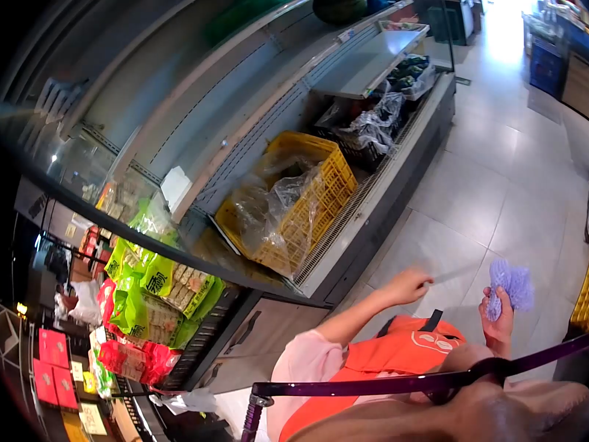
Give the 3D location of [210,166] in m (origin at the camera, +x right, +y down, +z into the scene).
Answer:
(-0.269, -0.171, 0.669)

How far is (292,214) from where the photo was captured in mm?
880

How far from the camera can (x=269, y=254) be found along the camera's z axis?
2.986 feet

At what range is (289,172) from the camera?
1.131m

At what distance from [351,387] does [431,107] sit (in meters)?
1.515

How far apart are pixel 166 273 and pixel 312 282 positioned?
2.143 feet

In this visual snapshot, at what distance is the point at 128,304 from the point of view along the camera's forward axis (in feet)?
1.786

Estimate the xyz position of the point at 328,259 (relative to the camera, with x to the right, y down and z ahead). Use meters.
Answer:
(0.158, 0.179, 1.028)

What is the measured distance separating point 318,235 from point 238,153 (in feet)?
1.897

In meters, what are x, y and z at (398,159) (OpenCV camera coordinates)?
(0.547, -0.332, 1.080)

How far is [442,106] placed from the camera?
1.228 m

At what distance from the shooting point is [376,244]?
1366 mm

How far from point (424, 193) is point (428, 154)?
29.3 centimetres

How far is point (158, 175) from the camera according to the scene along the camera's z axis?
885 mm

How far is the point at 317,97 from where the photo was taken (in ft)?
3.865

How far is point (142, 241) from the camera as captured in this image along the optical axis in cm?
40.2

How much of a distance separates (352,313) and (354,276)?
973 mm
